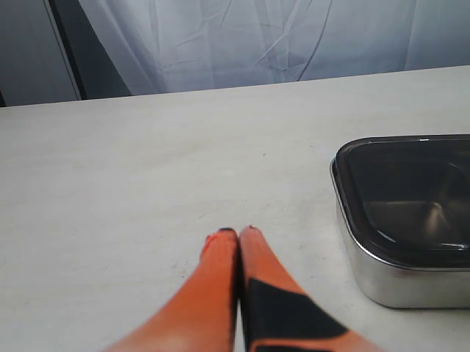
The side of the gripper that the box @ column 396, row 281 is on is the right.
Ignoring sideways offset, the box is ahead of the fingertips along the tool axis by 0.13 m.
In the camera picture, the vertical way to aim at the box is down.
